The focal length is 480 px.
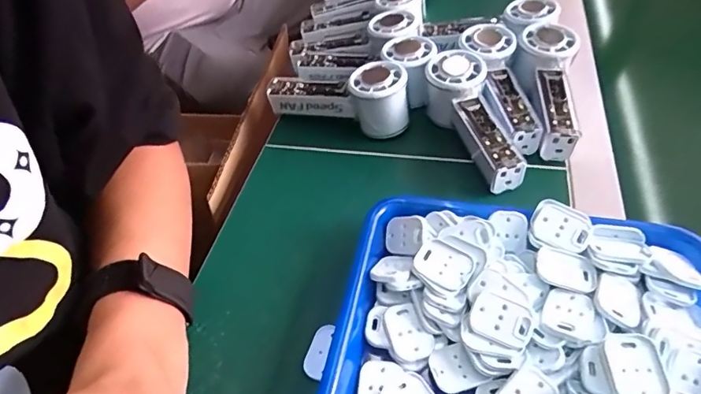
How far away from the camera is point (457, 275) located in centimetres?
33.6

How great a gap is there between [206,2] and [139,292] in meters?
0.794

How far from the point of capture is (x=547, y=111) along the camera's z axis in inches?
17.36

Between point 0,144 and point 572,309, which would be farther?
point 572,309

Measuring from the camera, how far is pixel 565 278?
331 millimetres

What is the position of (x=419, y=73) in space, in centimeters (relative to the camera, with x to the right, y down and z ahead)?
(7.1, -12.7, 49.8)

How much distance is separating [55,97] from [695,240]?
1.339ft

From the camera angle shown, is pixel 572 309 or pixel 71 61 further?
pixel 572 309

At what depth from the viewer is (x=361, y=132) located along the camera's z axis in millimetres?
501

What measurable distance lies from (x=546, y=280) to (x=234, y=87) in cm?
67.9

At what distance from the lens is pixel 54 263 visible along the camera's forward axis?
0.259m

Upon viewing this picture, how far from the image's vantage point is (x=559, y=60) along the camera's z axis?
46.9cm

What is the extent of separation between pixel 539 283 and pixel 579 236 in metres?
0.053

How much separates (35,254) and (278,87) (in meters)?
0.332

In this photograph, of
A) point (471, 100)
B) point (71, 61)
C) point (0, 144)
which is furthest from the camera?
point (471, 100)

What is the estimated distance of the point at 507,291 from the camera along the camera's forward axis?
12.62 inches

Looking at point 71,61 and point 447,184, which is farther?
point 447,184

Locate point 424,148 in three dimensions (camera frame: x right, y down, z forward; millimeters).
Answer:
(74, -48, 479)

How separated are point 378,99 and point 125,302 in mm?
287

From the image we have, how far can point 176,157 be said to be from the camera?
37.2 cm

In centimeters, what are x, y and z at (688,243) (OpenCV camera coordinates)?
(23.9, 3.3, 34.1)

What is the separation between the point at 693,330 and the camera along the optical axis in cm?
29.4

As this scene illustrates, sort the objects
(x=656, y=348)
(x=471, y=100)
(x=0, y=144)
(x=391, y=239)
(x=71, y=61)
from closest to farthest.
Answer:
(x=0, y=144) < (x=71, y=61) < (x=656, y=348) < (x=391, y=239) < (x=471, y=100)
